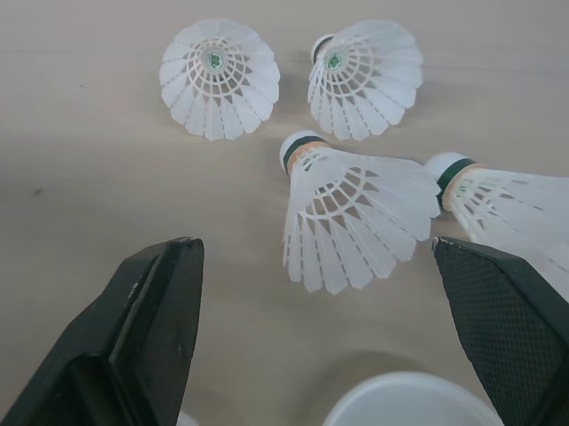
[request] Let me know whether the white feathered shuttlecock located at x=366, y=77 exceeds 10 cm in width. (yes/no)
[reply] No.
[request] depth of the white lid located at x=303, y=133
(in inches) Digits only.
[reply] 8.3
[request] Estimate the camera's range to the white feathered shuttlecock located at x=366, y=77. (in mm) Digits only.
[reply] 220
